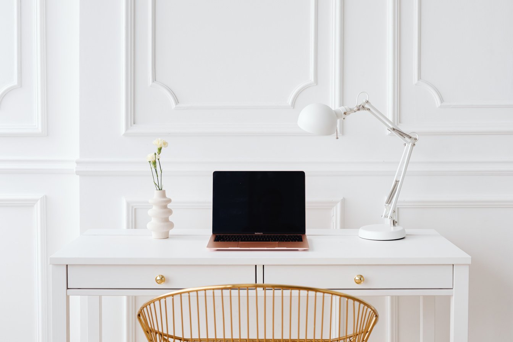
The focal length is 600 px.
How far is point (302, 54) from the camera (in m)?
2.19
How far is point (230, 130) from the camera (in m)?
2.18
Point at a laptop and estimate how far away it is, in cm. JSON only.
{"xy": [258, 210], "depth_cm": 199.2}
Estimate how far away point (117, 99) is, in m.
2.19
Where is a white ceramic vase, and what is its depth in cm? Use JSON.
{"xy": [160, 216], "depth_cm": 195.6}
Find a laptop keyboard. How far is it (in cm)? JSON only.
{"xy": [258, 238], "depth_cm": 194.5}
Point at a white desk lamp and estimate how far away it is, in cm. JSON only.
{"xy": [328, 126], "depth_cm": 187.9}
